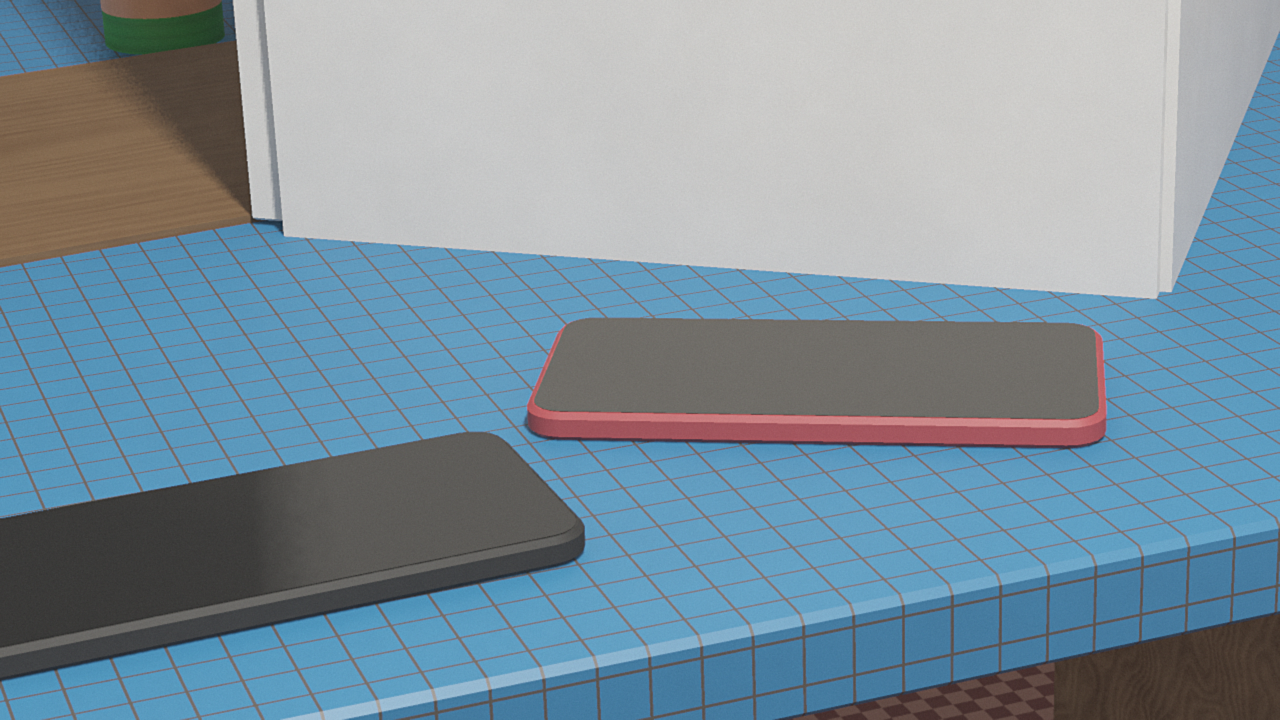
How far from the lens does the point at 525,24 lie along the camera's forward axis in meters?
0.897

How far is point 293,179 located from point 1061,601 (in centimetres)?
34.3

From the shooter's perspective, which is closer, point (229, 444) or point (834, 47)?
point (229, 444)

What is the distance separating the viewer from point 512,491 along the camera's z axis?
731mm

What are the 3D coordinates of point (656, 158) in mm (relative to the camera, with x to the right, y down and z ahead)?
(5, -63, 899)

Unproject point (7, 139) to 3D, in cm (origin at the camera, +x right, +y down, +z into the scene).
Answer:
(-23.1, -8.0, 105.5)

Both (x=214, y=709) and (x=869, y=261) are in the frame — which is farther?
(x=869, y=261)

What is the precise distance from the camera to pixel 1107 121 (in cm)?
85.1

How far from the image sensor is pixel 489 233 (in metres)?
0.927

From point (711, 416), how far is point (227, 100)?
0.381 meters

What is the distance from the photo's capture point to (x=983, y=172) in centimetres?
86.8

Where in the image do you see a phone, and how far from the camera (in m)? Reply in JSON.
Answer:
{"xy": [823, 382], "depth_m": 0.792}

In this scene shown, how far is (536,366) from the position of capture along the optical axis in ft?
2.734

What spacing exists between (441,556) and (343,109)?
0.876 ft

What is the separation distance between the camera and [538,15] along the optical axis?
35.20 inches

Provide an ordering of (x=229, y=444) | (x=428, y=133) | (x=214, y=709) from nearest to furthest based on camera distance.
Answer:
(x=214, y=709) < (x=229, y=444) < (x=428, y=133)

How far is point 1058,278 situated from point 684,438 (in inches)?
6.19

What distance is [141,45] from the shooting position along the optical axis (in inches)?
45.97
